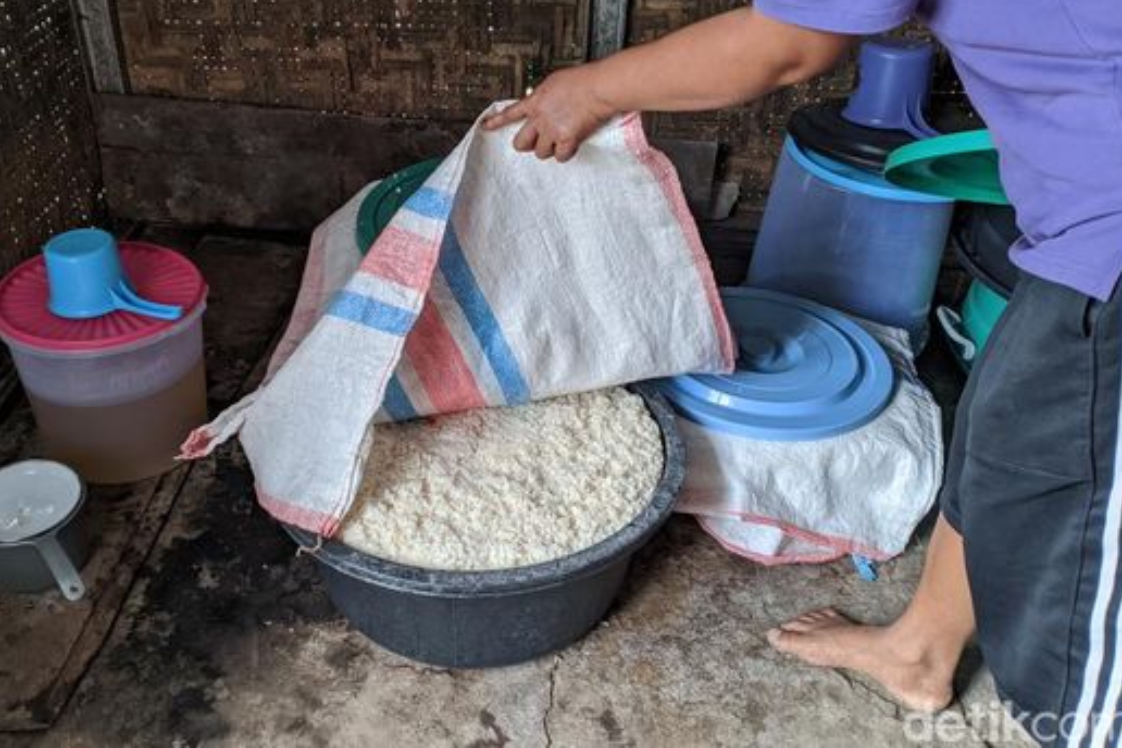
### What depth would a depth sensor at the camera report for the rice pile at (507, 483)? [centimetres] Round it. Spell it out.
one hundred ninety centimetres

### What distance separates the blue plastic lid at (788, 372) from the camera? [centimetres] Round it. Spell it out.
two hundred eleven centimetres

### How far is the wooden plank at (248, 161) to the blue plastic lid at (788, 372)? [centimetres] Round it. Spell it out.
one hundred nine centimetres

